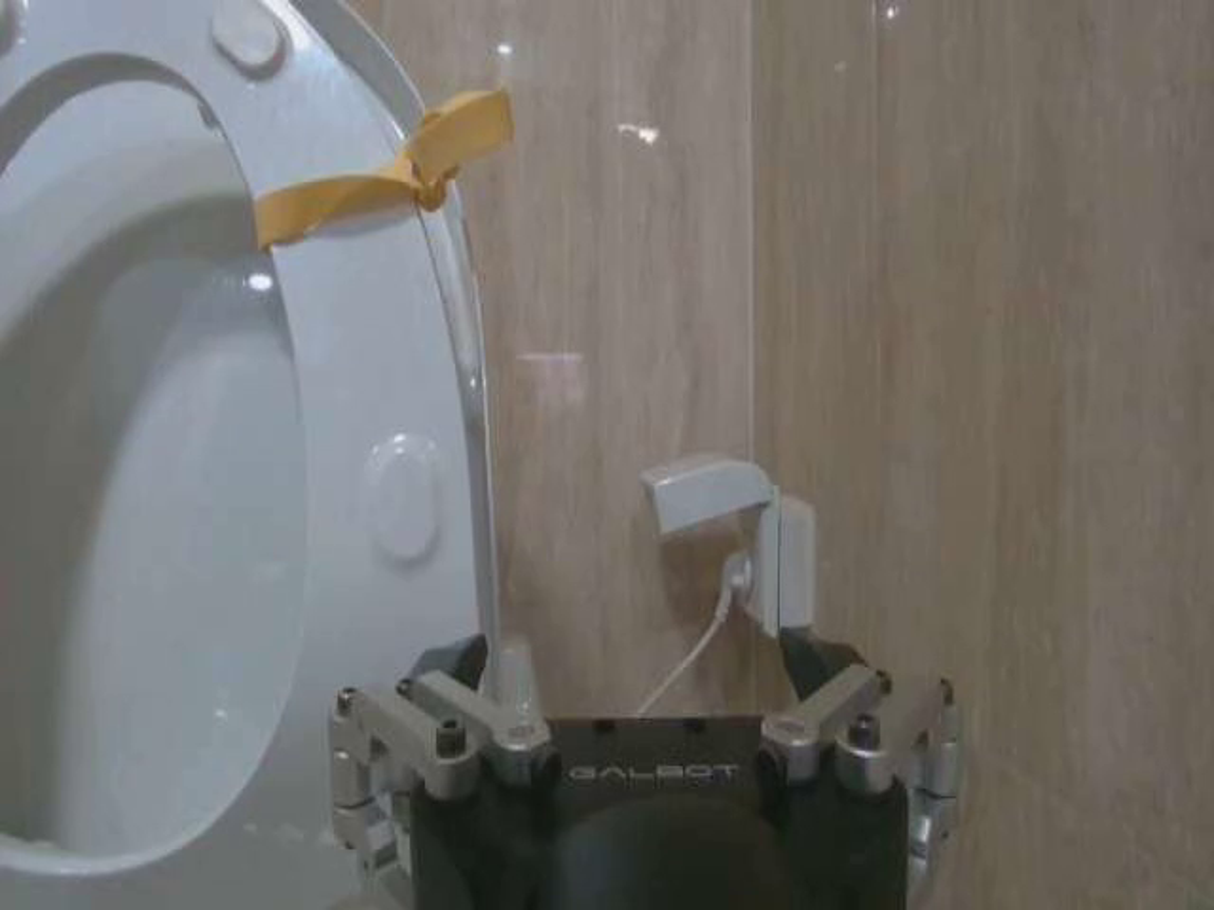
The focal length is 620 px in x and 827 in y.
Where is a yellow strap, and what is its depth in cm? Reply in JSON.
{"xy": [461, 131], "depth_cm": 31.3}
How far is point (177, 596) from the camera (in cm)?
37.3
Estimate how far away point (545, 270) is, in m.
0.691
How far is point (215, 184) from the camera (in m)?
0.377
